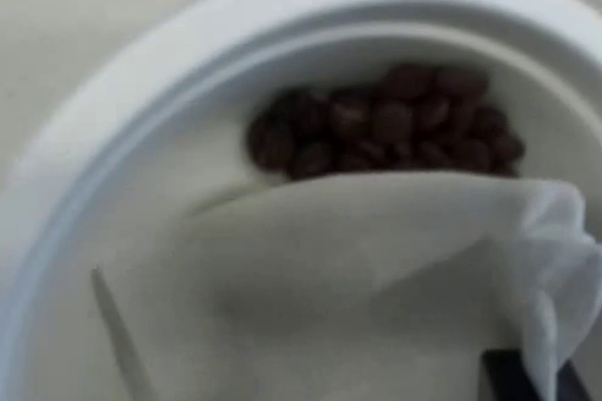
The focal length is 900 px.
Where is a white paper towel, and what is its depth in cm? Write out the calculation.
Pixel: (310, 312)
Endpoints: (133, 393), (587, 235)
Span in the image = sqrt((587 - 133)^2 + (393 - 235)^2) = 481 px
Physical span: about 9.4 cm
Distance from the camera = focal length * physical span / span in the image = 900 * 9.4 / 481 = 17.6 cm
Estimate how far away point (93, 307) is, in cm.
18.0
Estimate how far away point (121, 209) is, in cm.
17.8
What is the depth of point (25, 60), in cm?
16.5
